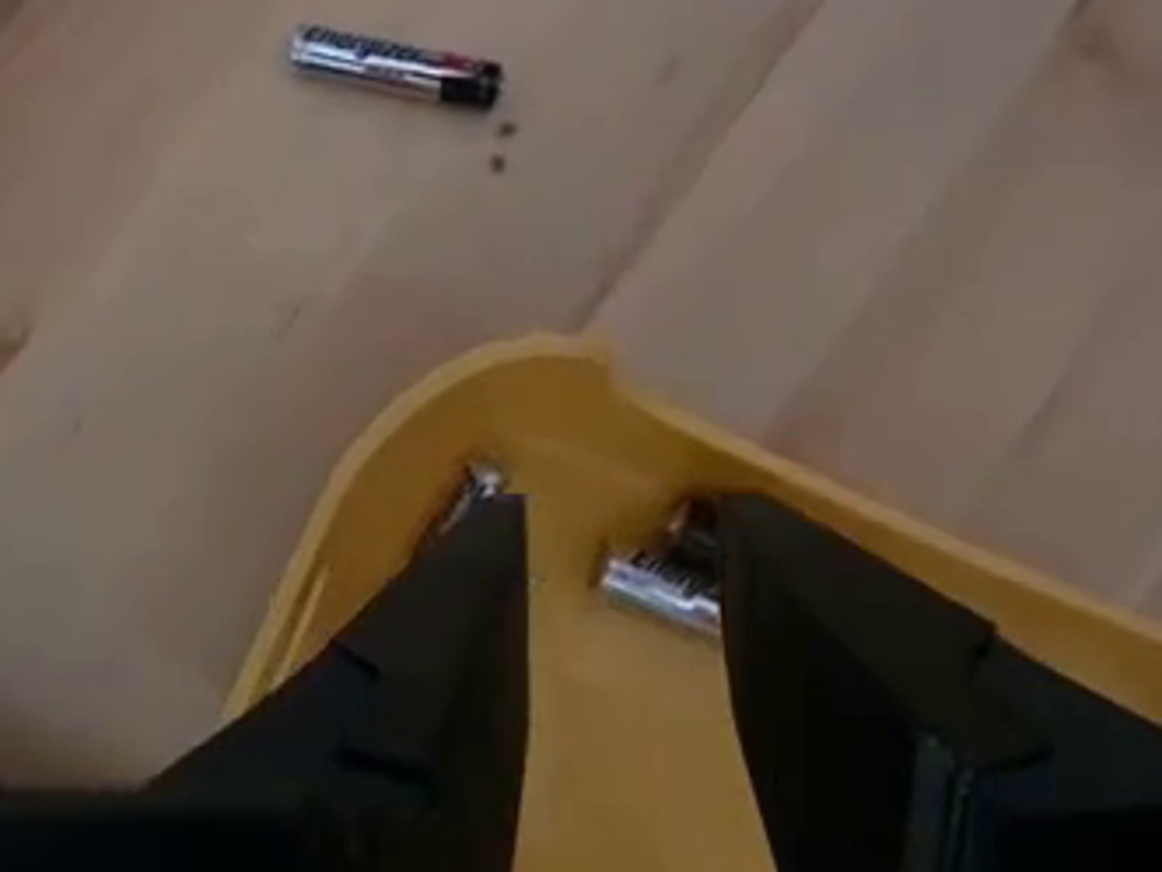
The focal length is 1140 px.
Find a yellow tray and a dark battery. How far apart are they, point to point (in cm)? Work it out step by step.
Yellow tray: pixel (642, 866), depth ~ 24.2 cm
Dark battery: pixel (369, 61), depth ~ 23.4 cm
Difference across the image ~ 18.0 cm
Depth difference = 24.2 - 23.4 = 0.8 cm
Total distance = sqrt(difference across the image**2 + depth difference**2) = sqrt(18.0**2 + 0.8**2) = 18.0 cm
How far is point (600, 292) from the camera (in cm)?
24.3
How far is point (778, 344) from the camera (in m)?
0.25
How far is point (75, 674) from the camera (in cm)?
23.6
